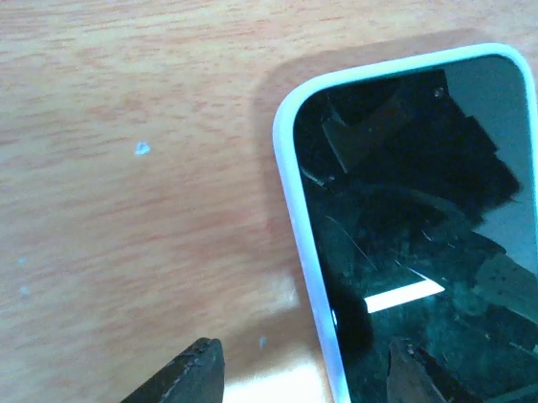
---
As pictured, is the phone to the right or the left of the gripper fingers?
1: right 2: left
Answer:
1
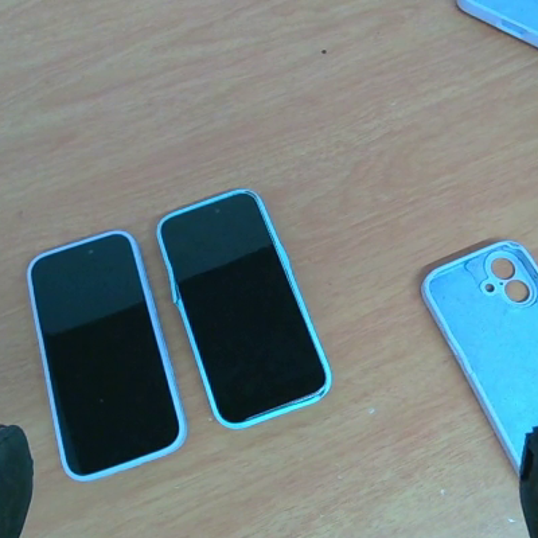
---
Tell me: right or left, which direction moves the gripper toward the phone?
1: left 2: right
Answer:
1
